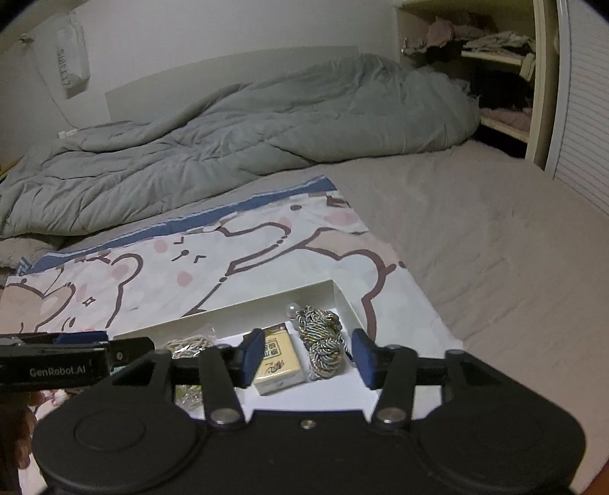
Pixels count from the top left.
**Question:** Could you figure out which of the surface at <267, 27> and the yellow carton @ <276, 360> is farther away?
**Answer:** The surface at <267, 27>.

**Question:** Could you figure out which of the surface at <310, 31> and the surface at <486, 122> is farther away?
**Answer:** The surface at <310, 31>.

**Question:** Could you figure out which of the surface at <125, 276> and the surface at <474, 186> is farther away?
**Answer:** The surface at <474, 186>.

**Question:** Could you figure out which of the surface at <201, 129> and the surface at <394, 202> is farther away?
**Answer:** The surface at <201, 129>.

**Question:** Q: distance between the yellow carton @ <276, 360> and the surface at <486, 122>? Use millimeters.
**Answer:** ~1074 mm.

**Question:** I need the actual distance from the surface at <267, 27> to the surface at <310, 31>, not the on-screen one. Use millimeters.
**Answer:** ~193 mm.

